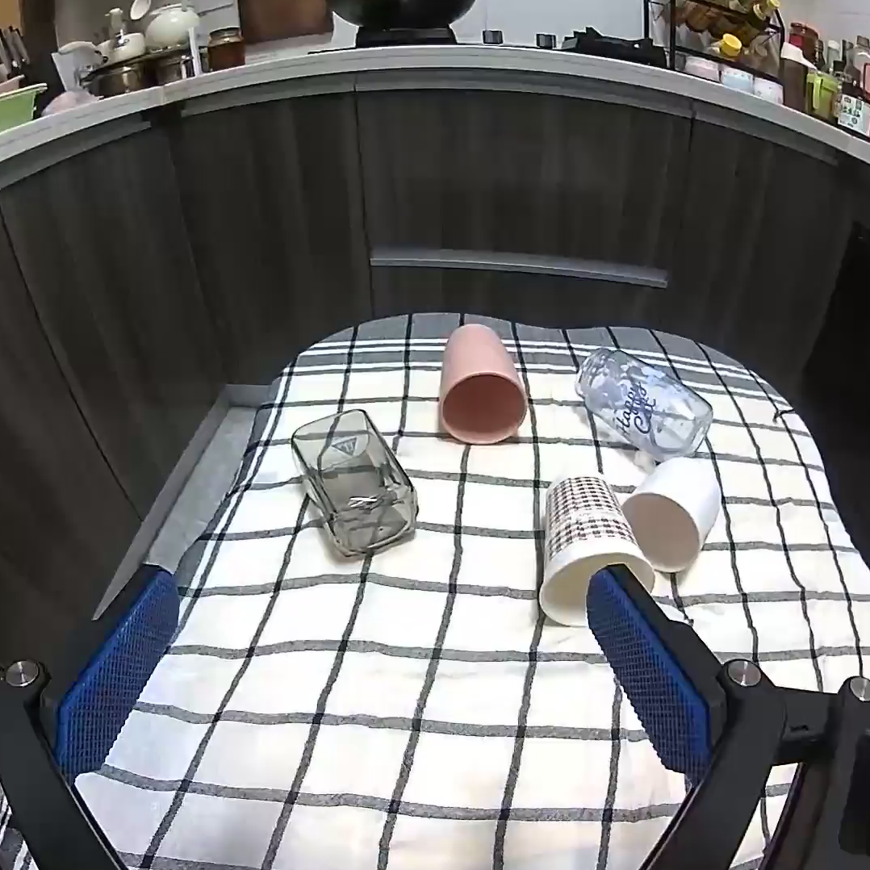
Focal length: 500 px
Drawing a vertical line through the pink cup at (479,399), how many of the white cup at (672,512) and the pink cup at (479,399) lie strictly to its right in the picture: none or one?
One
Scanning the photo from its right edge to its left, does the centre come before or after the white cup at (672,512)?
After
Adding atmospheric haze in post, where far objects fade toward gray, which of the pink cup at (479,399) or the white cup at (672,512) would keep more of its original color?
The white cup
Which statement about distance from the camera is false: the white cup at (672,512) is nearer or the pink cup at (479,399) is nearer?
The pink cup is nearer
